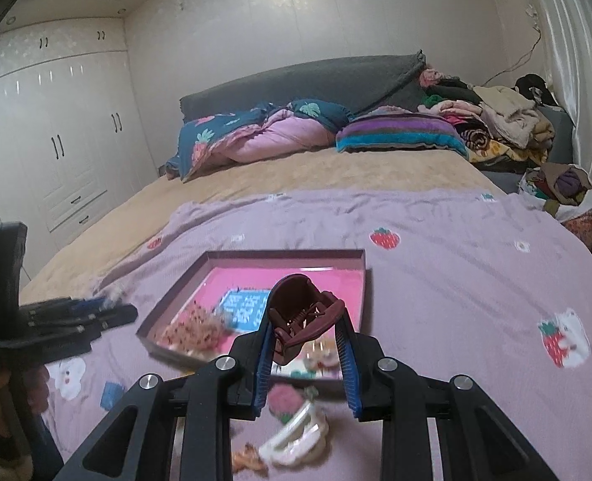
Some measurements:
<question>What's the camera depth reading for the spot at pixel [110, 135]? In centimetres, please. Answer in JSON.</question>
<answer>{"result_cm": 195.5}</answer>
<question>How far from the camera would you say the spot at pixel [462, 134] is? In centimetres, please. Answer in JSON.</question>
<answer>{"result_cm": 116.5}</answer>
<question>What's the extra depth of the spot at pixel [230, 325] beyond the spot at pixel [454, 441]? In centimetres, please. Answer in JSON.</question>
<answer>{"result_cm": 29.6}</answer>
